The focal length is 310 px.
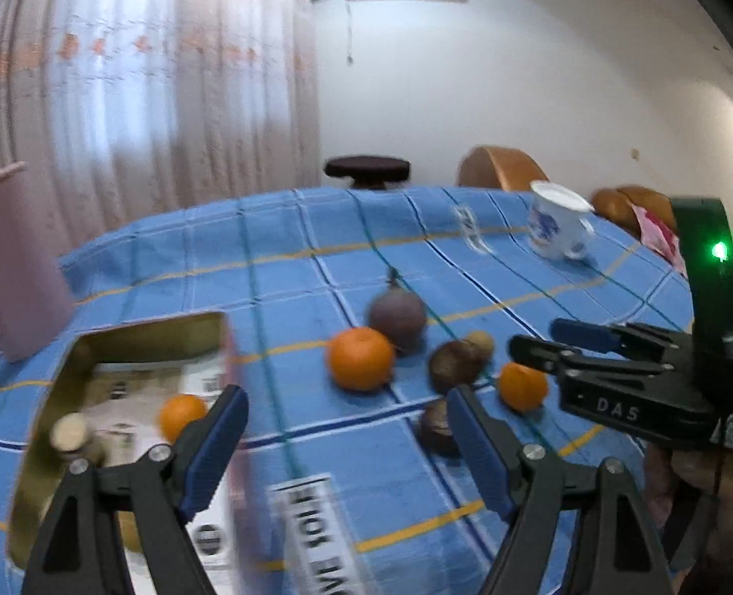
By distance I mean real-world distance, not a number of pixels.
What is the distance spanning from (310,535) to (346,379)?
0.335ft

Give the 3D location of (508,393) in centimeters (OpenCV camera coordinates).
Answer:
(9.8, 6.4, 18.9)

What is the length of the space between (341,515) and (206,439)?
0.10 m

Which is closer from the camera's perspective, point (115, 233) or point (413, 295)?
point (413, 295)

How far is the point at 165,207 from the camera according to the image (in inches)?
41.32

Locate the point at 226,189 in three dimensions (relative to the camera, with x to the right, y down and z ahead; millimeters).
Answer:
(-686, -543, 1360)

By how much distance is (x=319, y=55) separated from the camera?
193.4 centimetres

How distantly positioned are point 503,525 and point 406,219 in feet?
1.21

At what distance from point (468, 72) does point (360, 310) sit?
8.256 ft

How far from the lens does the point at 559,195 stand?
387 millimetres

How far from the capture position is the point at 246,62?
1.26 m

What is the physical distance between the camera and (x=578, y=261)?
408 millimetres

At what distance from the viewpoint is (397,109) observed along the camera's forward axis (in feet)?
7.06

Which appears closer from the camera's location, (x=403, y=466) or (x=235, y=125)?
(x=403, y=466)

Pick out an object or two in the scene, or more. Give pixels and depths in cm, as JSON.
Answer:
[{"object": "tin tray", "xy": [147, 331], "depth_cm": 19.5}]

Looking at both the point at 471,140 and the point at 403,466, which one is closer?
the point at 403,466

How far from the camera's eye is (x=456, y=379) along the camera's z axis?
0.20m

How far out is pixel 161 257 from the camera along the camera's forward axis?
1.082 ft
